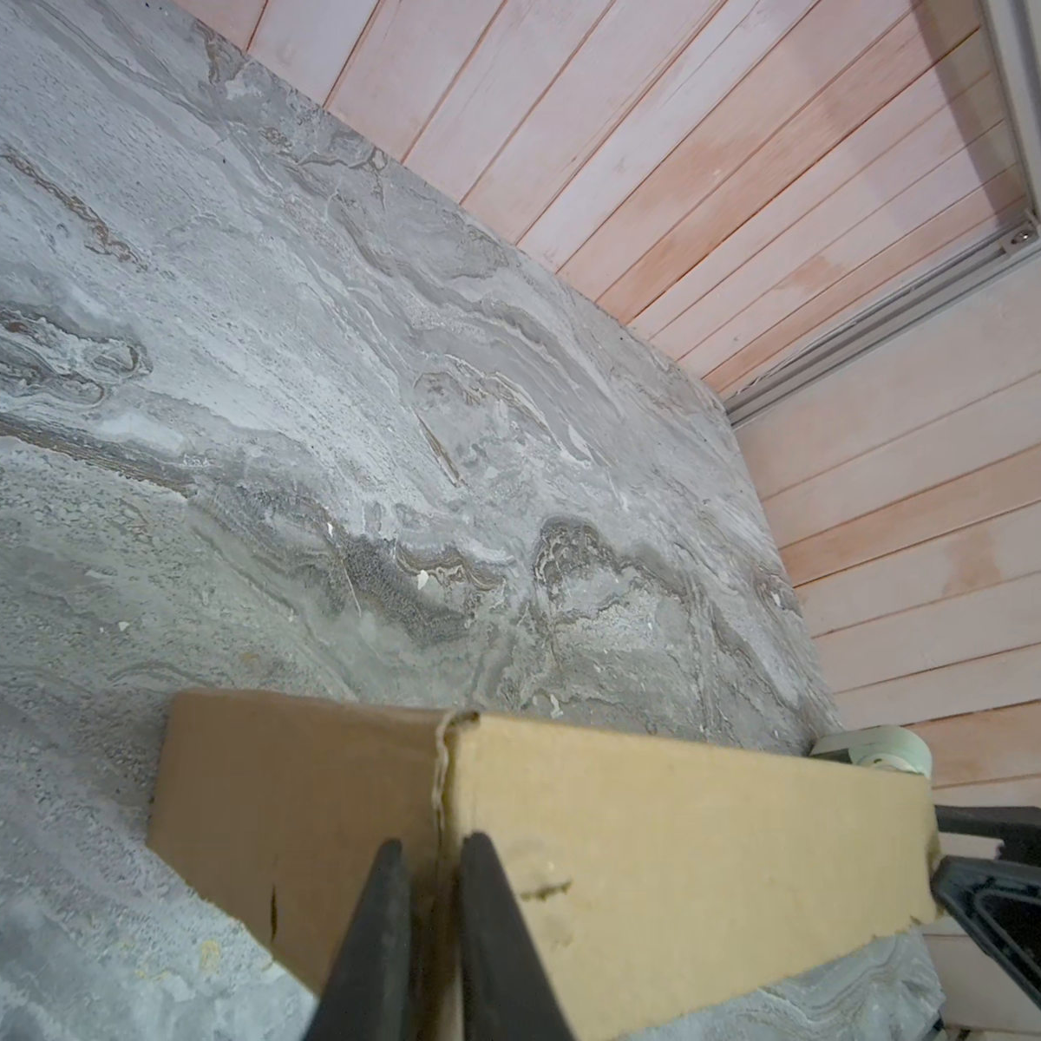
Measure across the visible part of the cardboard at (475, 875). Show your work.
Actual size ≈ 30.6 cm
Opposite edges: (149, 844), (930, 920)
Size in the image = √((930 - 149)² + (920 - 844)²) = 785 px
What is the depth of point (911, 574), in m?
0.714
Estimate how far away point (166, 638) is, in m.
0.235
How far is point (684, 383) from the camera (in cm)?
78.1
